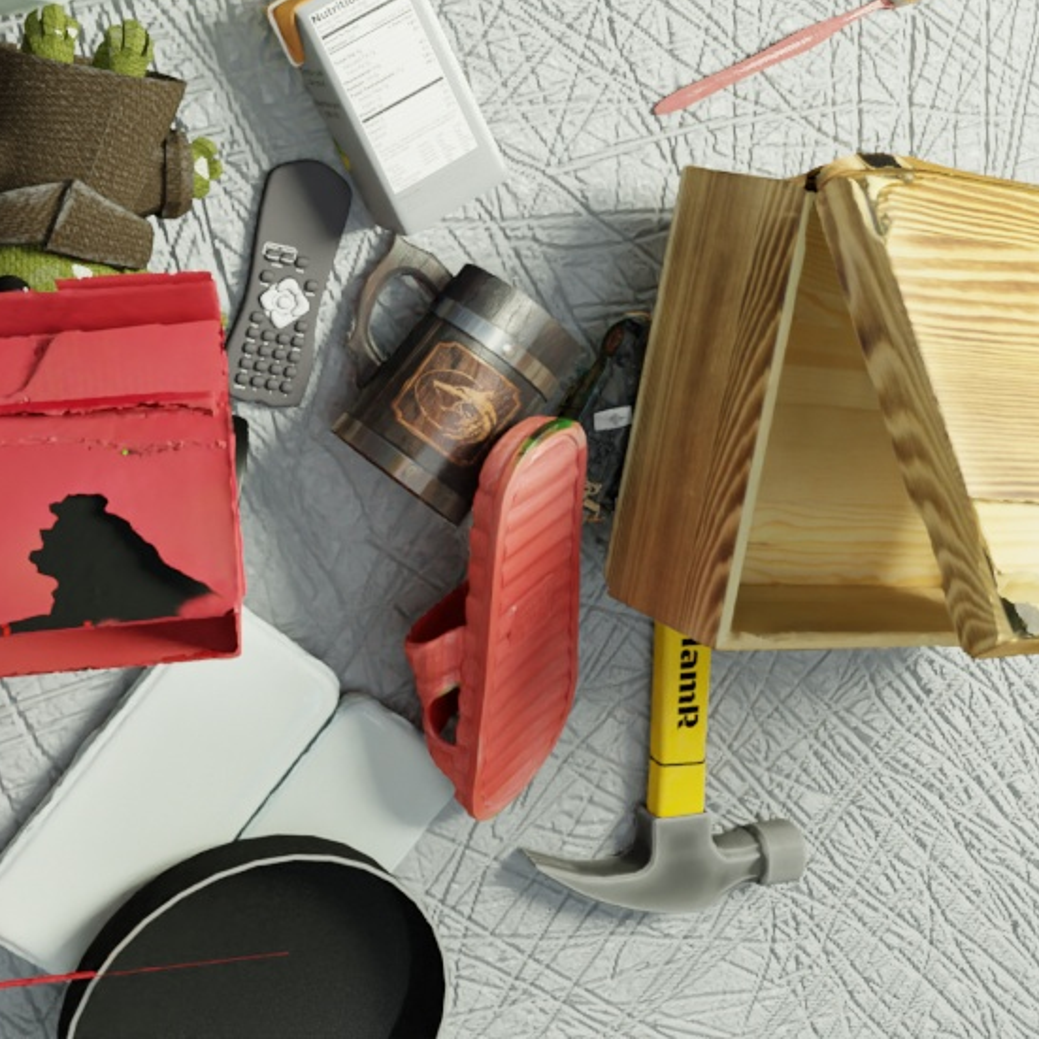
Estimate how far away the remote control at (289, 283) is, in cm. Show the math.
Edge pixels: (314, 159), (258, 405)
Physical size parallel to the image plane ≈ 12.4 cm
Size in the image = √((314 − 258)² + (405 − 159)²) = 252 px
Focal length ≈ 1730 px
Distance from the camera = focal length × physical size / size in the image = 1730 × 12.4 / 252 = 85.1 cm
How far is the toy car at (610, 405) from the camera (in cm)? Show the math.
Edge pixels: (627, 314), (589, 521)
Physical size parallel to the image plane ≈ 11.0 cm
Size in the image = √((627 − 589)² + (521 − 314)²) = 210 px
Distance from the camera = focal length × physical size / size in the image = 1730 × 11.0 / 210 = 90.6 cm
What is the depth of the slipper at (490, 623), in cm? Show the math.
Edge pixels: (508, 429), (490, 819)
Physical size parallel to the image plane ≈ 19.9 cm
Size in the image = √((508 − 490)² + (819 − 429)²) = 390 px
Distance from the camera = focal length × physical size / size in the image = 1730 × 19.9 / 390 = 88.3 cm
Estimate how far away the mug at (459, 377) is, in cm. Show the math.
Edge pixels: (535, 301), (386, 475)
Physical size parallel to the image plane ≈ 11.4 cm
Size in the image = √((535 − 386)² + (475 − 301)²) = 229 px
Distance from the camera = focal length × physical size / size in the image = 1730 × 11.4 / 229 = 86.1 cm
